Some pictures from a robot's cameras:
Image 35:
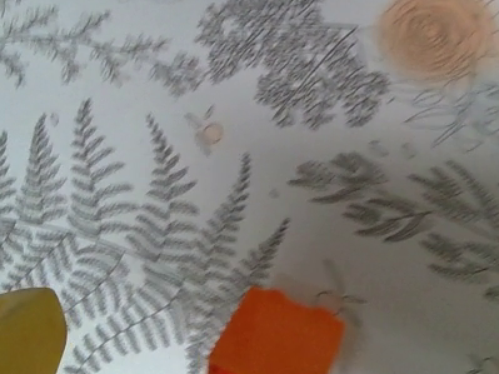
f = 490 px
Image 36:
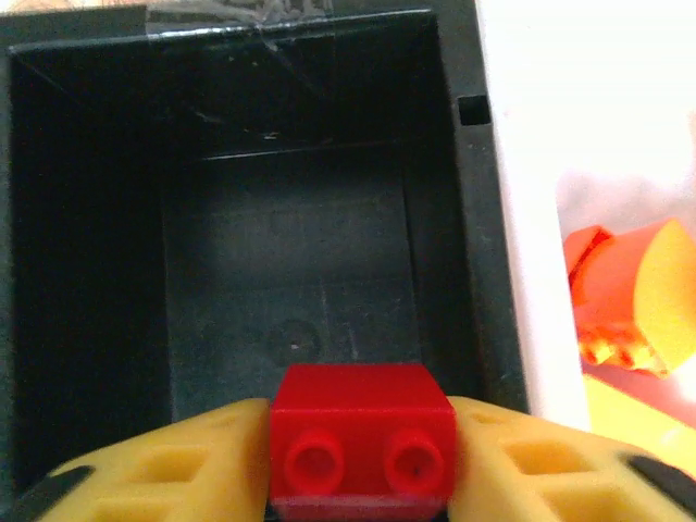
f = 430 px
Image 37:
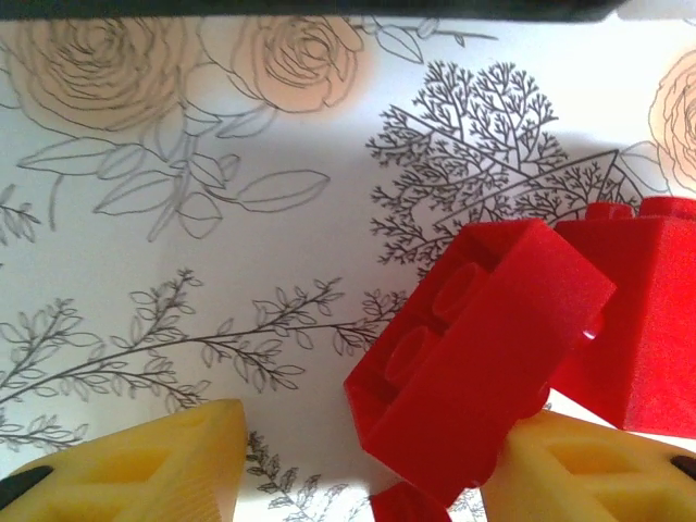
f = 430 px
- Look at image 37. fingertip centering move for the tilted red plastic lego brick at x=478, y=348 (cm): 1.9 to the right, 3.0 up
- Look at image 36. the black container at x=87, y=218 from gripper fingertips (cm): 9.7
